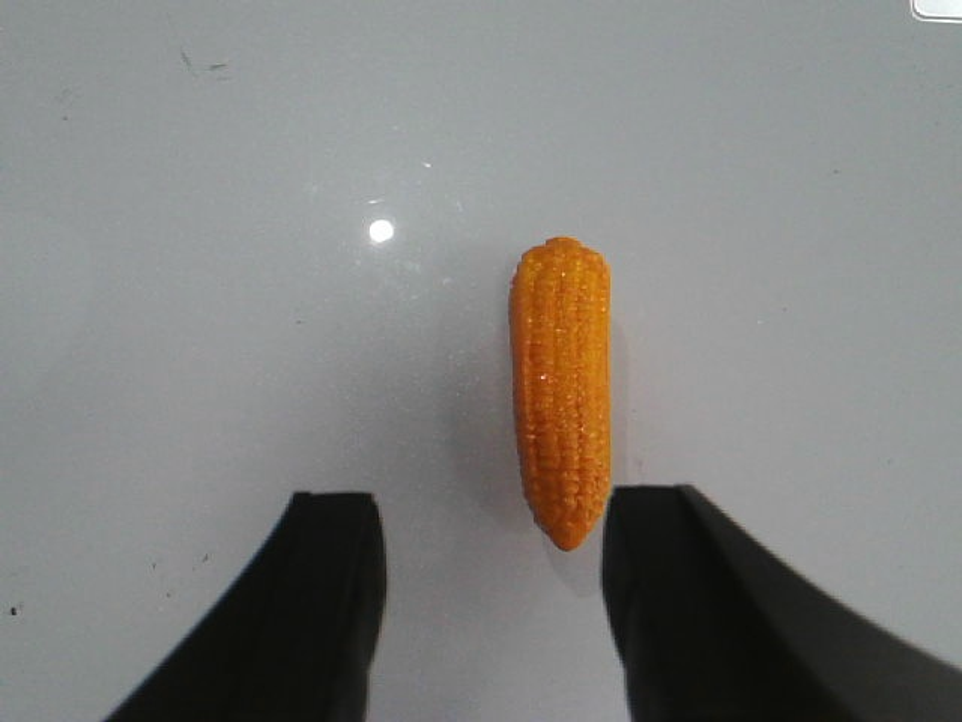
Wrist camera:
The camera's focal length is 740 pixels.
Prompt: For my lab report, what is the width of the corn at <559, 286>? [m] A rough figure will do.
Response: Probably around 0.04 m.

